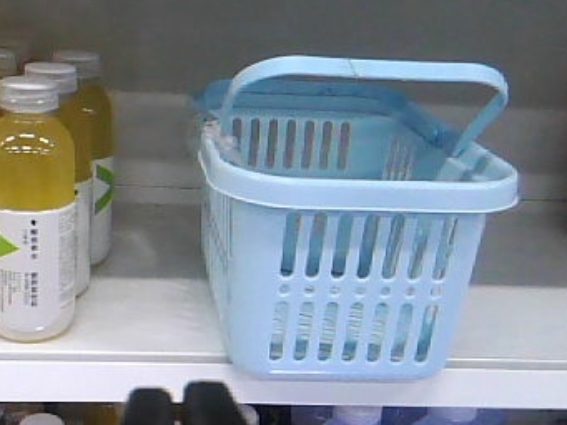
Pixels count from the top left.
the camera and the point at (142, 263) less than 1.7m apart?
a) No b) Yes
b)

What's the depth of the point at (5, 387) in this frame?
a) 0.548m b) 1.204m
a)

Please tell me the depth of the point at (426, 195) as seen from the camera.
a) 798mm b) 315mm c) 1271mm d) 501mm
d)

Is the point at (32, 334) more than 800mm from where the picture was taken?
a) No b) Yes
a)

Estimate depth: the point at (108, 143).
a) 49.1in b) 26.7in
b)

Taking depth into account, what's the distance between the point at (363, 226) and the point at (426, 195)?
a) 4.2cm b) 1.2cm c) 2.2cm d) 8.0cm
a)

